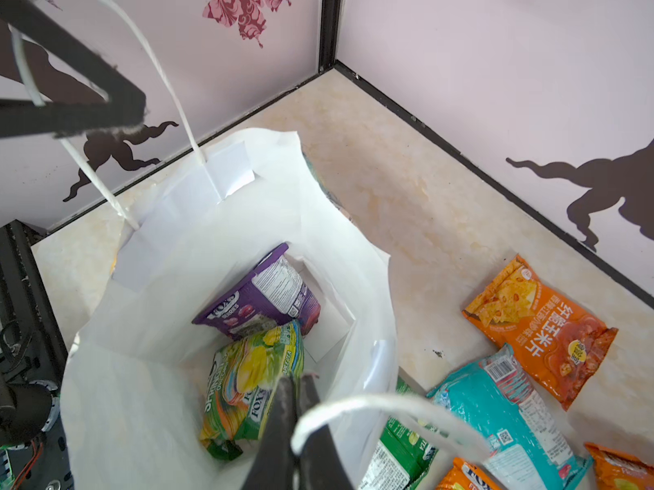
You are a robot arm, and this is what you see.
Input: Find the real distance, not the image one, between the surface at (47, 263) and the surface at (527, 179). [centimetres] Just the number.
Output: 83.6
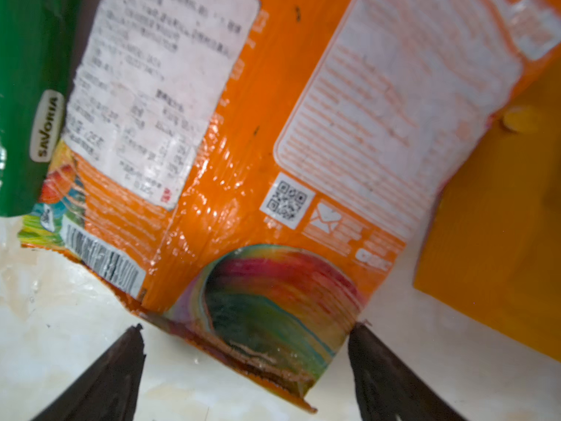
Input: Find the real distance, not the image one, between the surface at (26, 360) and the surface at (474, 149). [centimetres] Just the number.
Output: 20.0
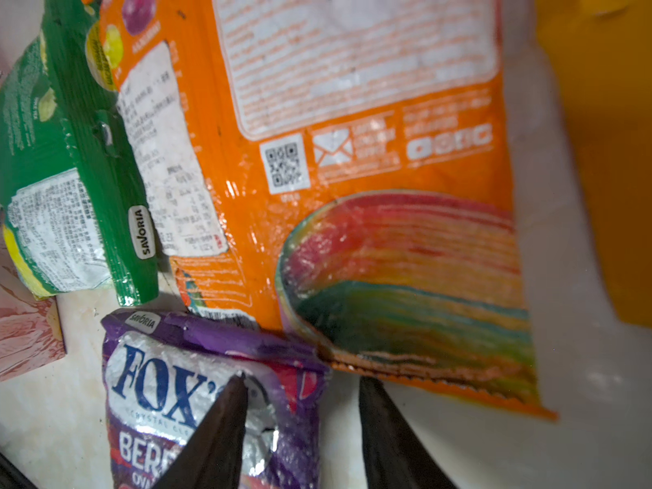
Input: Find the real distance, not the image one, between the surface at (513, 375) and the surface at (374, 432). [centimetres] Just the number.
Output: 3.8
